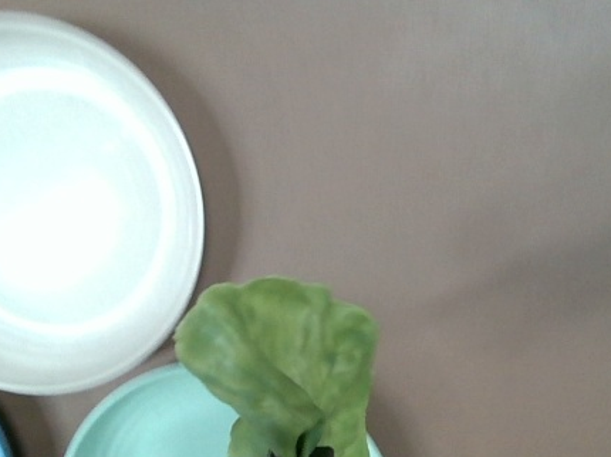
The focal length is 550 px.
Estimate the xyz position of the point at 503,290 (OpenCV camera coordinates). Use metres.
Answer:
(0.109, 0.034, 0.294)

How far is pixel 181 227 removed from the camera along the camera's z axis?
0.294 meters

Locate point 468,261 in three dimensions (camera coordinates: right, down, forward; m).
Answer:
(0.089, 0.018, 0.295)

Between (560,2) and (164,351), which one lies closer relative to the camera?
(560,2)

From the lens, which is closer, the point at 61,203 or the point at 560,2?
the point at 560,2

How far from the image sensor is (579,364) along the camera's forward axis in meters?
0.292

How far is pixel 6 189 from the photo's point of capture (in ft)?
1.049

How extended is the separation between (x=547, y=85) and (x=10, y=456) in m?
0.371

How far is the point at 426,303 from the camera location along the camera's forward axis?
0.981 feet

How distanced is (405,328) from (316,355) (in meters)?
0.156

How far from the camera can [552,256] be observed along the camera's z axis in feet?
0.948

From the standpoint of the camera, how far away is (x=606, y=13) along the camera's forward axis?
10.88 inches

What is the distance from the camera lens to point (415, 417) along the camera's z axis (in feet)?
1.001

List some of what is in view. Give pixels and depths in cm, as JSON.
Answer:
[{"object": "beige-pink plate", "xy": [37, 202], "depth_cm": 31.8}]

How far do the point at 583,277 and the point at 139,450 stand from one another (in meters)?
0.268

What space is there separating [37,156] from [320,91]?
0.160 meters

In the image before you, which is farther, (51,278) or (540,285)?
(51,278)

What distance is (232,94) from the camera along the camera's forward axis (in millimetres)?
302
